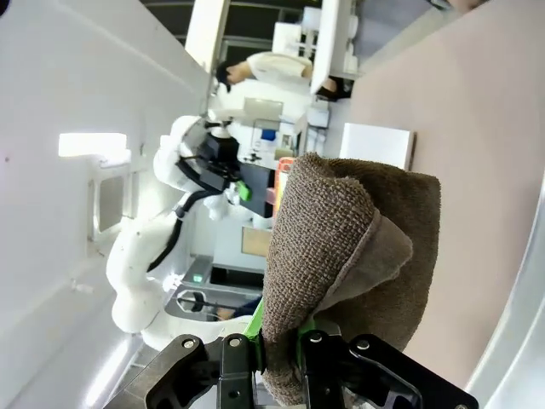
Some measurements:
How far off is point column 152, row 24 from whoever took this picture? Answer: It's roughly 2.83 m from the lens.
Order the tabletop at column 477, row 128 and point column 112, row 386 by distance to the camera: which is closest? Answer: Pretty sure it's the tabletop at column 477, row 128.
What distance separates point column 438, row 325 from the camera? Answer: 0.30 m from the camera.
What depth would a depth sensor at the camera report for point column 205, row 19? Answer: Its depth is about 4.94 m.
Between the tabletop at column 477, row 128 and the cloth at column 341, row 256, how far is it? Answer: My estimate is 0.28 m.
